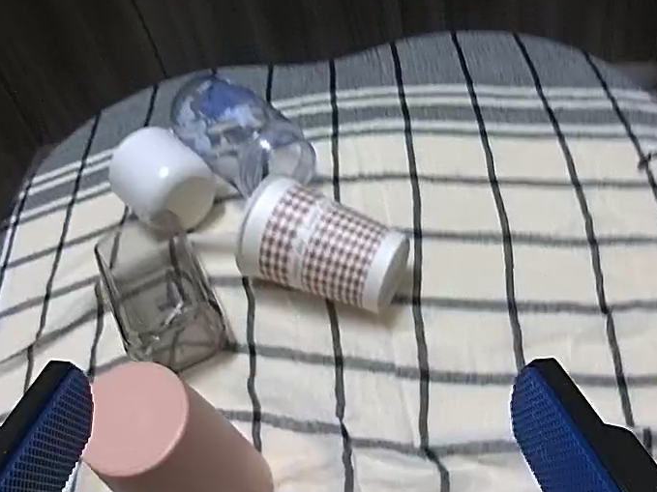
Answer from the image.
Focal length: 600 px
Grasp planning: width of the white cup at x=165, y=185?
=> It's about 8.8 cm across.
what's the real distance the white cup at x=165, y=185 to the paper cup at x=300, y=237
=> About 12.3 cm.
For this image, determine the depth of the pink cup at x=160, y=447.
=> I'd estimate 23.0 cm.
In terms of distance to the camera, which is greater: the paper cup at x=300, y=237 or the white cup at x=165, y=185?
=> That would be the white cup.
